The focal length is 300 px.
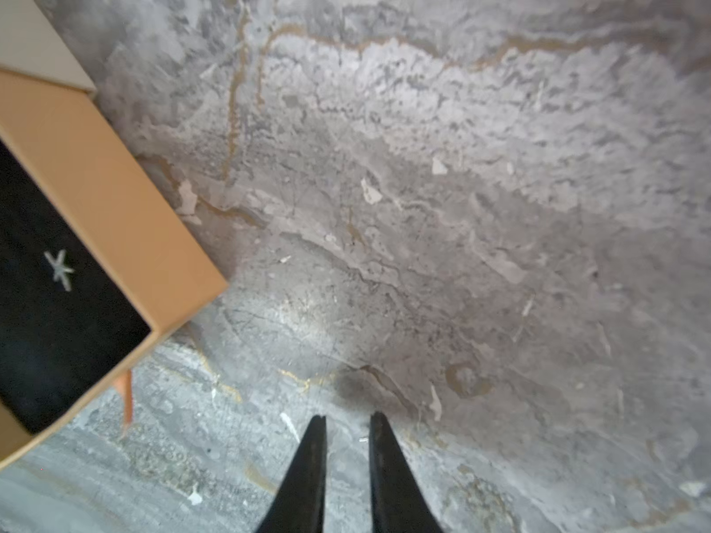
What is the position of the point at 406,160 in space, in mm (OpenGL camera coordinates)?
(14, 28, -83)

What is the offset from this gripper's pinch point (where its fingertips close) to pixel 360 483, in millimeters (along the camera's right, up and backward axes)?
(3, -29, -21)

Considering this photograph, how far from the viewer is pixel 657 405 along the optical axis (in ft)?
0.30

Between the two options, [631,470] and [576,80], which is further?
[631,470]

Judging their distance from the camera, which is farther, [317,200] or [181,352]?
[181,352]

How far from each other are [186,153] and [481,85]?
87 mm

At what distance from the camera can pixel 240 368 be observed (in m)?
0.11

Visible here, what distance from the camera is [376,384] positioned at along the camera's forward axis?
10.4 centimetres

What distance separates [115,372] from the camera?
0.268 ft

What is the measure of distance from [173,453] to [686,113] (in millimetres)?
200

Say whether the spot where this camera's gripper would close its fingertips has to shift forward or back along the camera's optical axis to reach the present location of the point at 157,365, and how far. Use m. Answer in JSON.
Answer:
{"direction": "forward", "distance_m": 0.022}

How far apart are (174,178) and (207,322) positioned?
0.156 feet

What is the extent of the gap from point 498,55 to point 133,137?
10.9 centimetres

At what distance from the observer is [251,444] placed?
12.1 centimetres

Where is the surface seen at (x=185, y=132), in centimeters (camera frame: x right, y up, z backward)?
(-5.2, 3.9, -9.1)

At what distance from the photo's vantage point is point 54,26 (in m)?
0.09

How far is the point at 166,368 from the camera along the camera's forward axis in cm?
11.7

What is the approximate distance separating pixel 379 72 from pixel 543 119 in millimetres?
43

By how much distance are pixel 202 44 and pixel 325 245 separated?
63mm

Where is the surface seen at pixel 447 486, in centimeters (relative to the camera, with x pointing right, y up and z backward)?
(3.4, -7.5, -11.1)

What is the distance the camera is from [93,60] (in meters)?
0.09

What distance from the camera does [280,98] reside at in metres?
0.08

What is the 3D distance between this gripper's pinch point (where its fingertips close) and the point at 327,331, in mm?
31

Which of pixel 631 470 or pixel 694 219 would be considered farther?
pixel 631 470

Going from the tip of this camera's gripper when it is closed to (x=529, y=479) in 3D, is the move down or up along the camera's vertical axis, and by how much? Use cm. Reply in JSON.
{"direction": "down", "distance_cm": 1.9}
